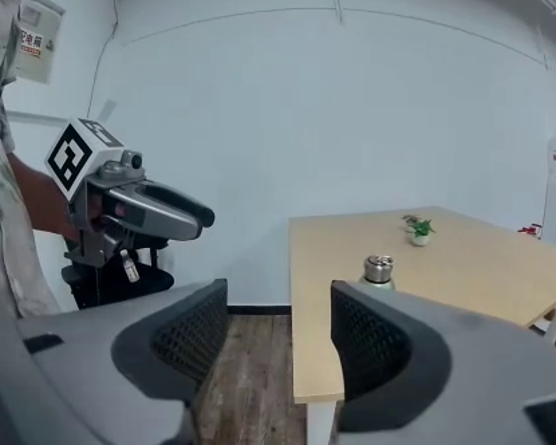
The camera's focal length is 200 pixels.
Query: In terms of distance to the camera, which is greater: the spot at pixel (442, 207) or the small potted plant at (420, 228)?
[A] the spot at pixel (442, 207)
[B] the small potted plant at (420, 228)
Result: A
Query: How far does the spot at pixel (235, 319) lie from the point of view of this shot?
[A] 2.43 m
[B] 1.49 m
Result: B
Query: Assess if the spot at pixel (320, 272) is at a larger distance from the camera than the spot at pixel (197, 212).
[A] Yes
[B] No
Result: A
Query: From the camera's point of view, is the spot at pixel (260, 47) more than 0.5 m away?
[A] Yes
[B] No
Result: A
